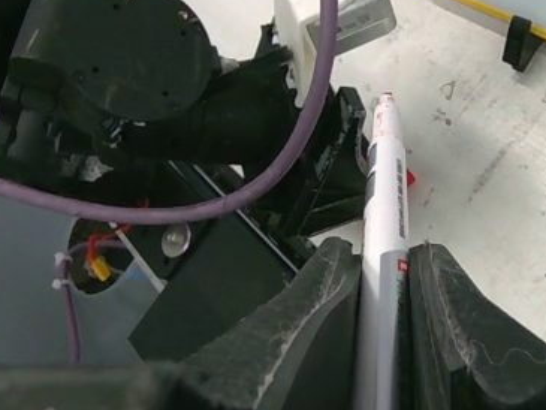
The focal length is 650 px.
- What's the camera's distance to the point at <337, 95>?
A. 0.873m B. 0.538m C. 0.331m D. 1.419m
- C. 0.331m
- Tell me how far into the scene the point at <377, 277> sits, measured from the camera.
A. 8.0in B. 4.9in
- B. 4.9in
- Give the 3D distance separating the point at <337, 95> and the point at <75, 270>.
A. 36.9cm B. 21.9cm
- A. 36.9cm
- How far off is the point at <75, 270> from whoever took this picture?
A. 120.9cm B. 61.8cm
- B. 61.8cm
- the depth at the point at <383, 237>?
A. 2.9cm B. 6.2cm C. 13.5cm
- C. 13.5cm
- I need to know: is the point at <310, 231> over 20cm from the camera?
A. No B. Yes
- B. Yes
